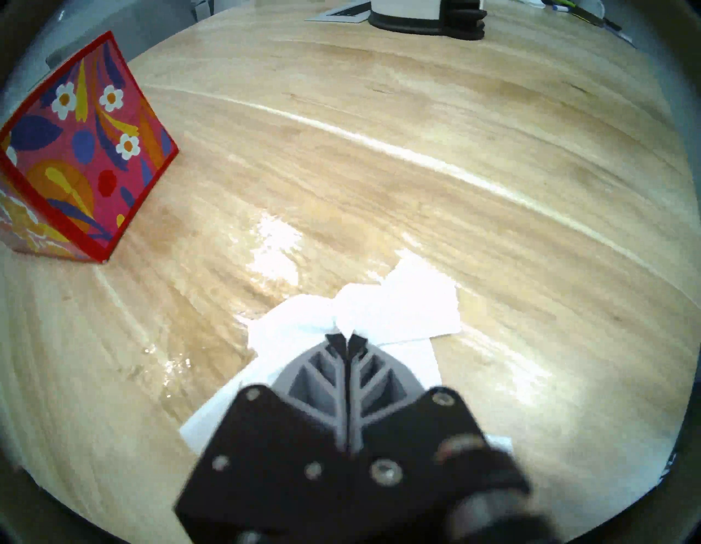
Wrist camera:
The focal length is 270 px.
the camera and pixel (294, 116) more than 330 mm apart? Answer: no
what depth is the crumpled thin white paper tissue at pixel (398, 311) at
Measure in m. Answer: The depth is 0.126 m.
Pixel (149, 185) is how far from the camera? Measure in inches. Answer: Its depth is about 7.6 in.
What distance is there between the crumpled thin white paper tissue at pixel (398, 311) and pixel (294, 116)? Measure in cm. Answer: Estimated: 19.7 cm.
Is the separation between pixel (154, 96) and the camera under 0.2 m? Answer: no
